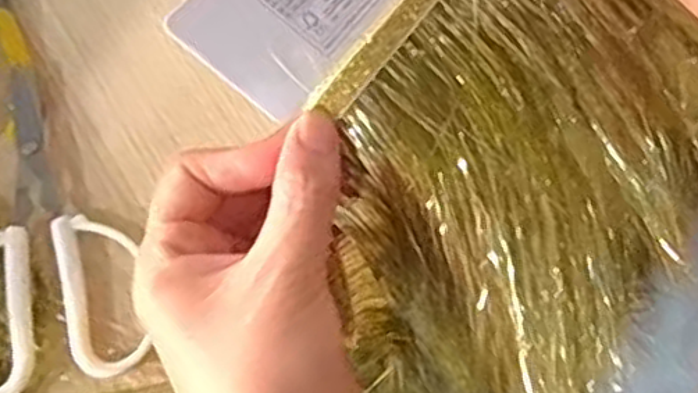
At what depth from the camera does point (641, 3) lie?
38.5cm

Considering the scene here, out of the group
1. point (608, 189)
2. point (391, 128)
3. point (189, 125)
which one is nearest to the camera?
point (391, 128)

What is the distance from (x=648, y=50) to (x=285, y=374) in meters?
0.213

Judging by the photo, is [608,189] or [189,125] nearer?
[608,189]

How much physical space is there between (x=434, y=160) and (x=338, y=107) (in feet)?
0.129

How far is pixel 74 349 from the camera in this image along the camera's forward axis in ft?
1.324

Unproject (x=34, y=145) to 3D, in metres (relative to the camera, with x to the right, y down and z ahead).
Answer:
(-0.139, -0.024, 0.428)

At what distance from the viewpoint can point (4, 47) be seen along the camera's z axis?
448mm

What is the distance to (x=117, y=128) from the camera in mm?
433

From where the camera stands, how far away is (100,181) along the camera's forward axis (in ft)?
1.402

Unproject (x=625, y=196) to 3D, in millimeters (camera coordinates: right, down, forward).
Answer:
(113, 1, 353)

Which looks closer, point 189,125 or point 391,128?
point 391,128

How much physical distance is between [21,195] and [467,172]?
0.208m

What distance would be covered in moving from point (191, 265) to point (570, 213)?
0.141 metres

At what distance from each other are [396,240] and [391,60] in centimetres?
6.8

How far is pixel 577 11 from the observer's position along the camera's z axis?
1.198 feet

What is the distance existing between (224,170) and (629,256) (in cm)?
16.1

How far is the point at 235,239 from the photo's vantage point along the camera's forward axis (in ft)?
1.108

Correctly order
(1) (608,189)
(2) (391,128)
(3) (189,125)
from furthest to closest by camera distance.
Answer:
(3) (189,125), (1) (608,189), (2) (391,128)

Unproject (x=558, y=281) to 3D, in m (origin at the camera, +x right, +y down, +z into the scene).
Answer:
(0.079, 0.032, 0.331)

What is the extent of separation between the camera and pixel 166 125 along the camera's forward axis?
0.431 metres

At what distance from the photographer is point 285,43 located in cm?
32.7
